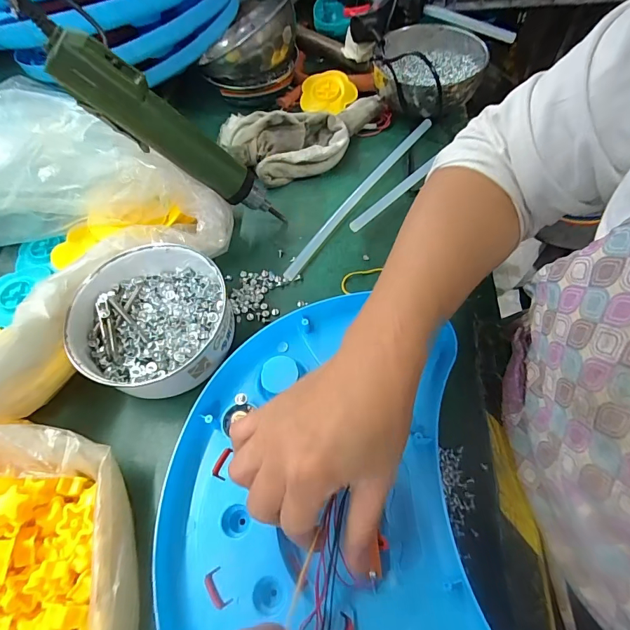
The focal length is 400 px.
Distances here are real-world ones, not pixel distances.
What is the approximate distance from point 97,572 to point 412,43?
635 mm

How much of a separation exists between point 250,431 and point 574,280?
217mm

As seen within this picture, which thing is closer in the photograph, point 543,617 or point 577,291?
point 577,291

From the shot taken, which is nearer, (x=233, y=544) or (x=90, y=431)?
(x=233, y=544)

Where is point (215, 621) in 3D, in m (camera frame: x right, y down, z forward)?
(-0.063, 0.194, 0.251)

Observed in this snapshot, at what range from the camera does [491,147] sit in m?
0.284

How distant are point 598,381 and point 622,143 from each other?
0.445 feet

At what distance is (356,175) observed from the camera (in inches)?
19.20

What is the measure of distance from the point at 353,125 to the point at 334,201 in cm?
12.0

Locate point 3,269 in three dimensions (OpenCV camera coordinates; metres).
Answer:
(-0.351, -0.051, 0.444)

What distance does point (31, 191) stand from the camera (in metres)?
0.385

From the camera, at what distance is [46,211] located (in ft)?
1.313

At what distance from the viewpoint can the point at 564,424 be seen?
0.729 ft

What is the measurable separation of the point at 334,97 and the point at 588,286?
17.40 inches

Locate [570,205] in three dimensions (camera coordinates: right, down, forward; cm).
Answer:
(18.2, -7.8, 28.2)

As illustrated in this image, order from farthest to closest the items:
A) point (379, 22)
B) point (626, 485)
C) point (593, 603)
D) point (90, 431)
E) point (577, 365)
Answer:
point (379, 22)
point (90, 431)
point (593, 603)
point (577, 365)
point (626, 485)

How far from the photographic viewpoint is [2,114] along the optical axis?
1.250 ft

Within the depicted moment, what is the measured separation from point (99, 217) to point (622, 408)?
45.3 cm

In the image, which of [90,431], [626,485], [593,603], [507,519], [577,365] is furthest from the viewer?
[90,431]

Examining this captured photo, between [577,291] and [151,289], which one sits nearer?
[577,291]

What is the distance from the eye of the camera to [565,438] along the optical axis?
0.724 ft

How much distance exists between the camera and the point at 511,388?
31.8 cm

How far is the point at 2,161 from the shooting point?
1.190ft
